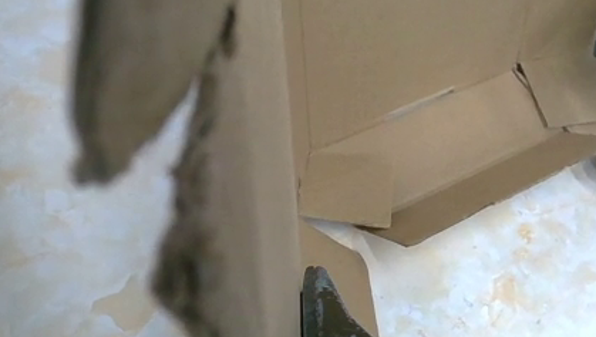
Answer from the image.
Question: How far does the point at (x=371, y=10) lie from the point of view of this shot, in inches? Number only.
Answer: 14.6

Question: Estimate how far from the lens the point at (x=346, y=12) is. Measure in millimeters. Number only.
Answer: 362

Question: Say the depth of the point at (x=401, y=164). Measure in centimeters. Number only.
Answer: 42.3

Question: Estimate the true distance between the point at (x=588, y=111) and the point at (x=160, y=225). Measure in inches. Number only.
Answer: 12.7

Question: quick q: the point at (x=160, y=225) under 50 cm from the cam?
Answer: Yes

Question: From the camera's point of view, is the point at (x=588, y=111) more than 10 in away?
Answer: Yes

